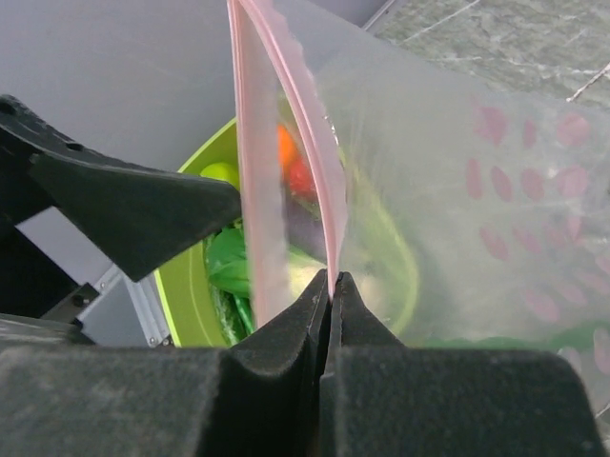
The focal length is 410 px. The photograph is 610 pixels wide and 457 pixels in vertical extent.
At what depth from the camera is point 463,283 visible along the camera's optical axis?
404 mm

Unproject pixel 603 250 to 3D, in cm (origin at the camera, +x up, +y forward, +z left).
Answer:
(-2.1, 35.1, -27.5)

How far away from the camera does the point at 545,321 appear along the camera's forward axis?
14.15 inches

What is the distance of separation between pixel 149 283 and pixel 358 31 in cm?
48.9

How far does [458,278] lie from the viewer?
0.407 meters

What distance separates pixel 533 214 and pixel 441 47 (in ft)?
0.830

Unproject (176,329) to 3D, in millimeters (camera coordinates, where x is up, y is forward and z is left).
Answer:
(-118, 498, 147)

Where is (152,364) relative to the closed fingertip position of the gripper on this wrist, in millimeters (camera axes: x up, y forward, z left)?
(7, -115, 23)

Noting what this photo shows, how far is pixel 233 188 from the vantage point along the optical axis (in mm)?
175

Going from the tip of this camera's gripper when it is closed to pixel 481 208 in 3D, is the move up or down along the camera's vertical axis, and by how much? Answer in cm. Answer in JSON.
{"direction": "up", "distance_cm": 3.9}

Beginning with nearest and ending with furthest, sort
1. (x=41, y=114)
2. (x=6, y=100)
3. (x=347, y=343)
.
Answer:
(x=347, y=343), (x=6, y=100), (x=41, y=114)

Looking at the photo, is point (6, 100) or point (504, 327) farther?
point (504, 327)

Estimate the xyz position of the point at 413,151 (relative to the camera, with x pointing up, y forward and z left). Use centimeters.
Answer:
(8.6, 45.5, -12.2)

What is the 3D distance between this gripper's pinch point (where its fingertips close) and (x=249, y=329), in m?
0.387

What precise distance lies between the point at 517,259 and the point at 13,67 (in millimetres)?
562

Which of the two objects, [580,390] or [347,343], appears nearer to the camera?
[580,390]

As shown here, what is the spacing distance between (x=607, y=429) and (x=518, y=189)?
0.228 metres

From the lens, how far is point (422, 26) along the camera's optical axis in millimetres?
535

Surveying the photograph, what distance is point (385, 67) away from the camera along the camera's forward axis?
20.41 inches

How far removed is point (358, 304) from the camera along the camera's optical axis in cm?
10.7

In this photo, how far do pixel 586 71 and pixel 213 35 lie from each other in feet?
1.462

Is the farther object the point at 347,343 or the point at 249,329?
the point at 249,329

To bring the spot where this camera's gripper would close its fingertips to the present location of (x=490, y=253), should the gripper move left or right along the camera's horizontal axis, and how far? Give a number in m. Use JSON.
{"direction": "right", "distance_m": 0.177}

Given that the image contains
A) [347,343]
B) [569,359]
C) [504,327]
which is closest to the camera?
[347,343]

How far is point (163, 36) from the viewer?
51.8 centimetres

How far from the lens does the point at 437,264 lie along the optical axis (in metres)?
0.416

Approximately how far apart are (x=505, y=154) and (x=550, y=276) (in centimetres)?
13.7
